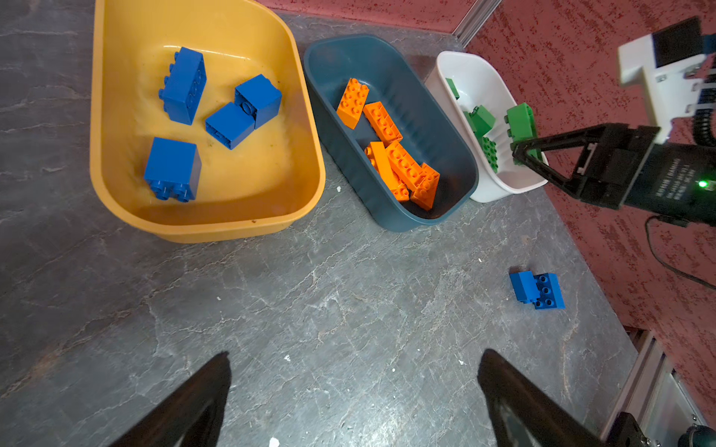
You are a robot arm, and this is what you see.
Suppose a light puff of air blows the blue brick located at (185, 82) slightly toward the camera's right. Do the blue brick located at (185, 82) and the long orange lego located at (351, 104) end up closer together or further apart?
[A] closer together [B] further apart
A

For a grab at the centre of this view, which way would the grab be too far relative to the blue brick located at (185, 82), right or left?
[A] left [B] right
B

